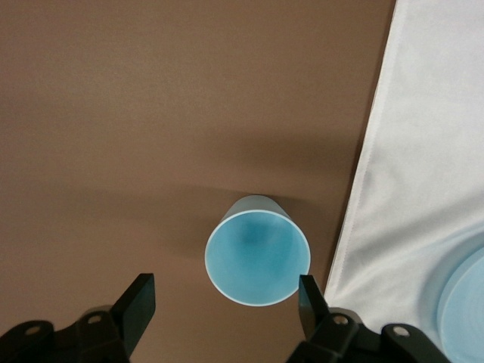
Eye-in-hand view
Does the cup lie on the left-hand or right-hand side of the gripper?
right
Looking at the gripper, is the blue plate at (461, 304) off to its left or its right?
right
Please estimate how far the cup lies ahead of the gripper tips along its pointing axis. Answer in inches. Roughly is fine. Just the number.
5
What's the approach-axis offset to the blue plate from the fingertips (inches)? Roughly is fine. Just the number.
5
